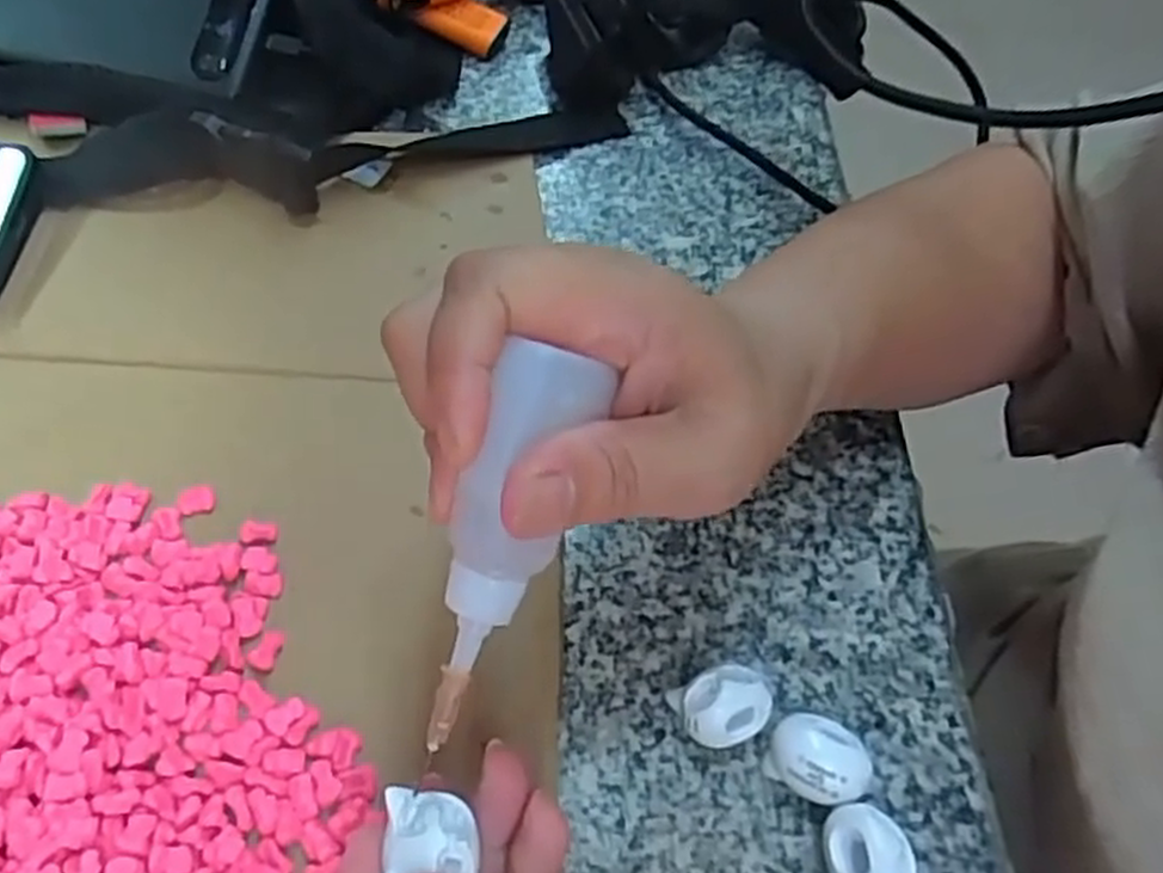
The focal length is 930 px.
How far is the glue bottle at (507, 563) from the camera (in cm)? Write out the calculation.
Edges: (565, 349), (429, 754)
True size ≈ 9.4 cm
Size in pixels = √((565 - 429)² + (754 - 349)²) = 427 px
Depth = focal length × true size / size in pixels = 930 × 9.4 / 427 = 20.5 cm
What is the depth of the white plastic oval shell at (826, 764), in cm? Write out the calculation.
Edges: (767, 760), (871, 760)
True size ≈ 2.9 cm
Size in pixels = 871 - 767 = 104 px
Depth = focal length × true size / size in pixels = 930 × 2.9 / 104 = 25.9 cm
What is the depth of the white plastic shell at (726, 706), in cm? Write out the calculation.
Edges: (685, 730), (766, 682)
True size ≈ 2.7 cm
Size in pixels = √((766 - 685)² + (730 - 682)²) = 94 px
Depth = focal length × true size / size in pixels = 930 × 2.7 / 94 = 26.7 cm
